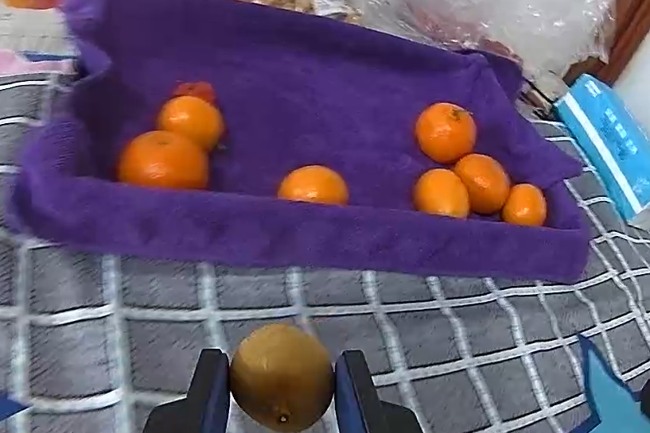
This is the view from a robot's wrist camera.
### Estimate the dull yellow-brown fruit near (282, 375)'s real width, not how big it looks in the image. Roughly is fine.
~1 inch

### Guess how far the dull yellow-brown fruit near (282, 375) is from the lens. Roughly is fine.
~4 inches

